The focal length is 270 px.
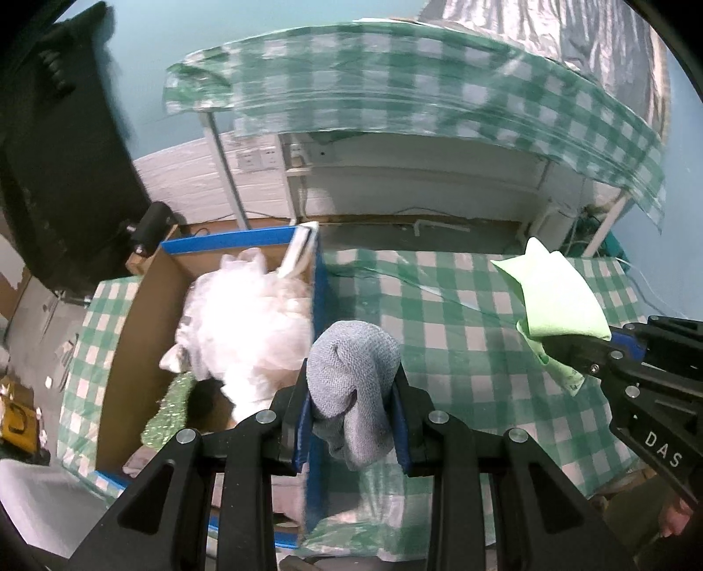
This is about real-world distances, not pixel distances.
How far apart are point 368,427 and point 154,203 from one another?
1.172 m

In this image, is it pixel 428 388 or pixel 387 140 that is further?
pixel 387 140

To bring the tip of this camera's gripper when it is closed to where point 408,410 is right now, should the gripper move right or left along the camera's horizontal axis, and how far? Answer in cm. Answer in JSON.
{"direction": "right", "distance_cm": 2.0}

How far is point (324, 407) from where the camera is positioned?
0.089 metres

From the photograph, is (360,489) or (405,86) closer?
(360,489)

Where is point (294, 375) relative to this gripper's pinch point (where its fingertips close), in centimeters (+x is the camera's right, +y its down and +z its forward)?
(-4.4, 2.9, 7.5)

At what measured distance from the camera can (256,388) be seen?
185 millimetres

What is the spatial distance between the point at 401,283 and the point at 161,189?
106.5 centimetres

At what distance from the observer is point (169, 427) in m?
0.204

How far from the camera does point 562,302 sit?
0.107m

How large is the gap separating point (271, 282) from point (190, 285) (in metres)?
0.205

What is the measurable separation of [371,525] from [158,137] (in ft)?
3.848

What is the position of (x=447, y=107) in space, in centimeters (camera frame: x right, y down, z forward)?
(13.5, -26.0, 28.9)

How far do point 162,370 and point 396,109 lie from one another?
0.474 m

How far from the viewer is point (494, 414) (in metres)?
0.268

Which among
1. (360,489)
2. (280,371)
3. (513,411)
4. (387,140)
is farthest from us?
(387,140)

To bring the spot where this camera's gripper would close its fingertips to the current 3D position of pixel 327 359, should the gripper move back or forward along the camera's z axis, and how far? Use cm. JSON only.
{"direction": "back", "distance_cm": 4.2}

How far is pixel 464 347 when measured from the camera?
0.321 m

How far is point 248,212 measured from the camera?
3.213 feet

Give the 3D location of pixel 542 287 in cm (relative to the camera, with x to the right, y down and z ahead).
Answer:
(10.3, -0.5, 11.8)

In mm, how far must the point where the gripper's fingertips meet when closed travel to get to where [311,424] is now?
44

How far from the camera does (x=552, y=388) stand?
0.280m

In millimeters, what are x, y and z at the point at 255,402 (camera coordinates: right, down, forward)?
(-70, 80, 182)

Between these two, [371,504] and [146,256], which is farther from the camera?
[146,256]

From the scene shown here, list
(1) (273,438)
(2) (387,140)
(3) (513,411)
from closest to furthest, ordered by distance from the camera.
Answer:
(1) (273,438), (3) (513,411), (2) (387,140)

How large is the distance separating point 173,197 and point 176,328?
87.4 centimetres

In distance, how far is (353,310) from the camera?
343mm
